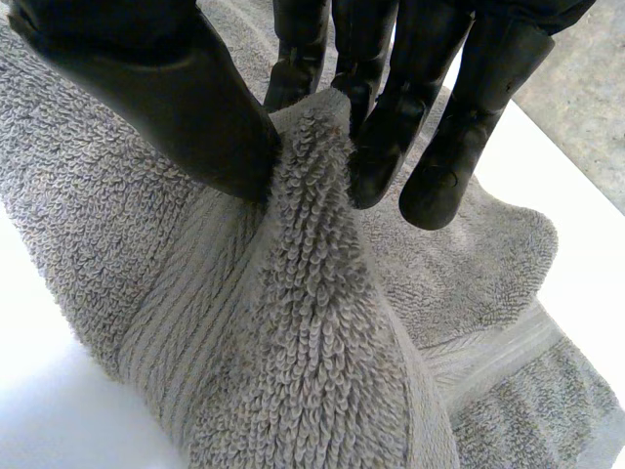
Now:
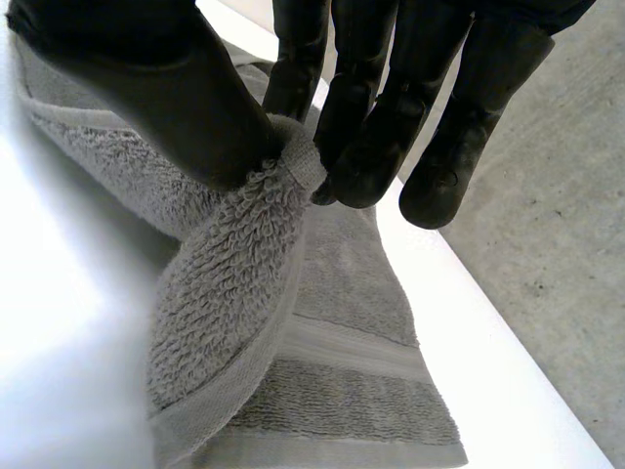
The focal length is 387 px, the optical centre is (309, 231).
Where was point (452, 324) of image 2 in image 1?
[542, 183]
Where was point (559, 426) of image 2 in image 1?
out of view
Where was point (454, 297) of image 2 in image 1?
[539, 159]
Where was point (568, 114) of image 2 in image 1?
out of view
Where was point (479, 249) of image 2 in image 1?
[558, 110]
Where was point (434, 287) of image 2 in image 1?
[519, 151]
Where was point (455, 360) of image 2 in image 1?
[552, 213]
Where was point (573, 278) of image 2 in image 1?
out of view
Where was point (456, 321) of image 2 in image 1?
[545, 181]
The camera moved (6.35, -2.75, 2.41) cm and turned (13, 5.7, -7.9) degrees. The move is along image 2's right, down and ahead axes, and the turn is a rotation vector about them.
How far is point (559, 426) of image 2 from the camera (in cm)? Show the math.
Match in image 1: out of view, so can't triangulate
Estimated depth ≈ 49.0 cm
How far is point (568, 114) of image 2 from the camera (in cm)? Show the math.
Match in image 1: out of view, so can't triangulate
Estimated depth ≈ 58.9 cm
